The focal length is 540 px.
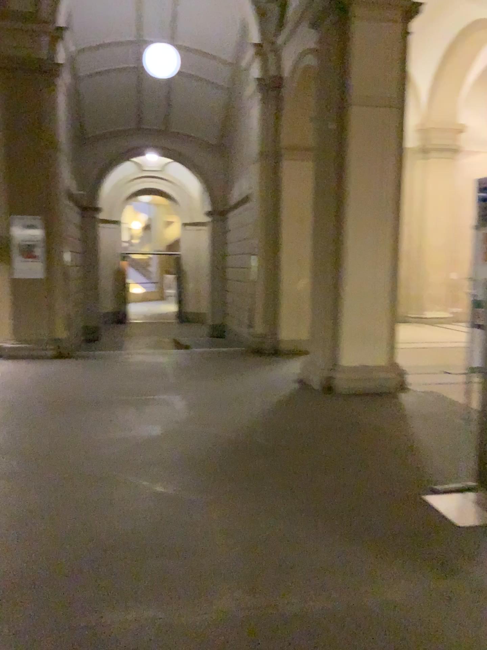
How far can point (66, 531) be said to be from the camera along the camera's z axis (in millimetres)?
2826

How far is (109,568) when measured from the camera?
249cm

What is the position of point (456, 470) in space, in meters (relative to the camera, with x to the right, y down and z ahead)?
(1.49, 1.06, 3.77)

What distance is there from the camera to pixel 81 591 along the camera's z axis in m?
2.32

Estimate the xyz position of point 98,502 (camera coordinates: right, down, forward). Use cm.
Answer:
(-84, 108, 315)

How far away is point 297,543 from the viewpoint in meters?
2.74

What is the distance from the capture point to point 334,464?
3.82 m

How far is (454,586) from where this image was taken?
7.87ft

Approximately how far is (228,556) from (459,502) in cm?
137

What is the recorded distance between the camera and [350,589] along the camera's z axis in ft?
7.76

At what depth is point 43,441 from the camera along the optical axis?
165 inches

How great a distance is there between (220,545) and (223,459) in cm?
121

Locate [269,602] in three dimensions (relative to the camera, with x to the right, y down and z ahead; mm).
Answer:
(111, 1190, 2270)

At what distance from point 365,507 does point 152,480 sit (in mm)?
1348

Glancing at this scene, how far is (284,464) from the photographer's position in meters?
3.82
